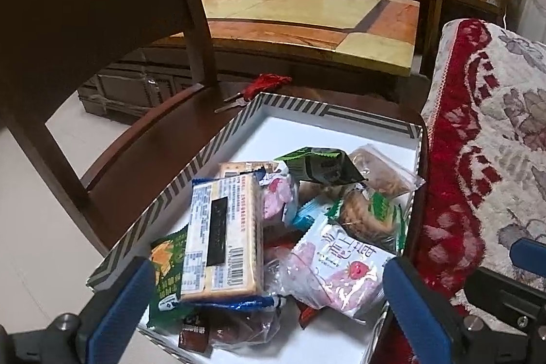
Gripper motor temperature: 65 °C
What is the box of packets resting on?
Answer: The seat of a wooden chair.
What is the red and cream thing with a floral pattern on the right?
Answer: It is a patterned fabric cover.
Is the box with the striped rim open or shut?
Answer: The box is open at the top.
How far does the dark green bag @ 321,165 extend at its longest? (in centimetres) Number only.
Answer: 6.2
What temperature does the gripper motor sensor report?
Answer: The gripper motor sensor reports 65 °C.
